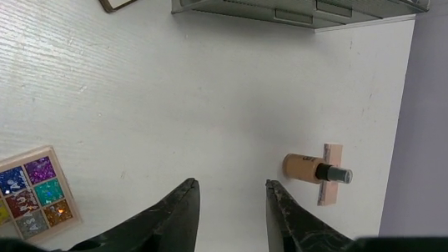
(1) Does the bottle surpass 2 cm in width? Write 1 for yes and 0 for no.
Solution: 1
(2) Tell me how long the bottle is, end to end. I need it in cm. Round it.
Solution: 10
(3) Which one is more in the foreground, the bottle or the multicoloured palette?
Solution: multicoloured palette
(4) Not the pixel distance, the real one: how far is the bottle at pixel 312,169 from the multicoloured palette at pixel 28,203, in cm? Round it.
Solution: 32
